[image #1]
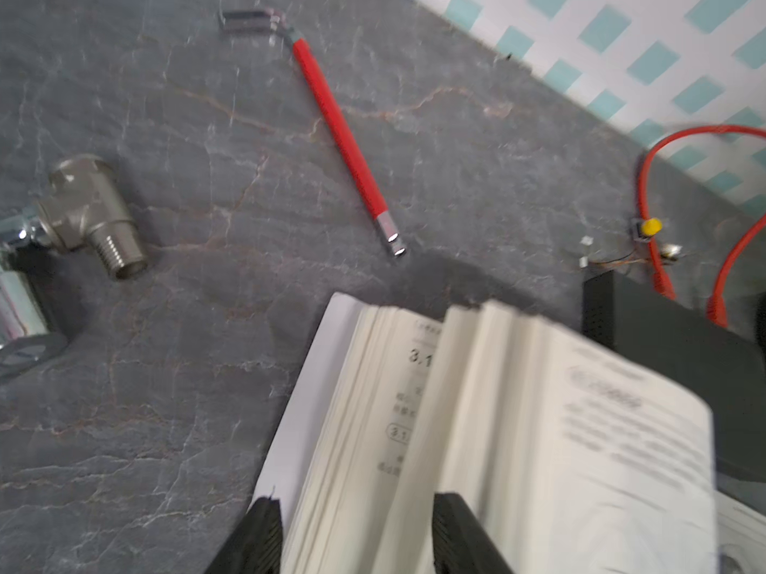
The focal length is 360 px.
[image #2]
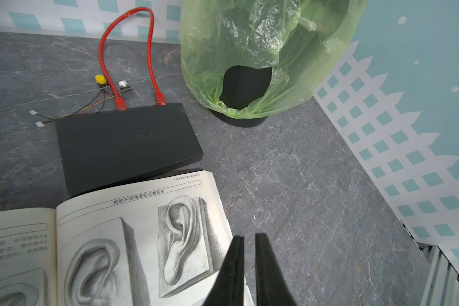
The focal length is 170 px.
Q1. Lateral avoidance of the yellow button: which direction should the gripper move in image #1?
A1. left

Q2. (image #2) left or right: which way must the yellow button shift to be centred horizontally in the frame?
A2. right

